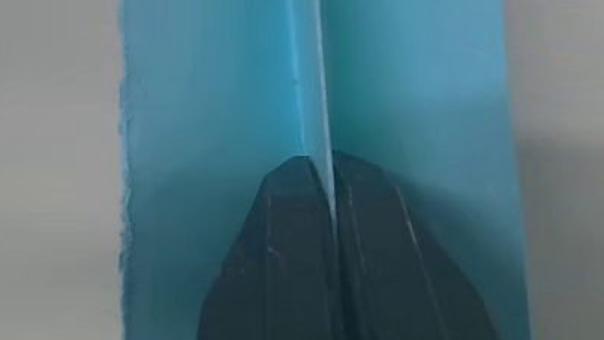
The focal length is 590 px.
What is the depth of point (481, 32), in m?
0.102
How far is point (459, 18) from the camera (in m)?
0.102
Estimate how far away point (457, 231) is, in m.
0.091
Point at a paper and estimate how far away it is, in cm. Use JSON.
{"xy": [254, 69], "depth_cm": 10.6}
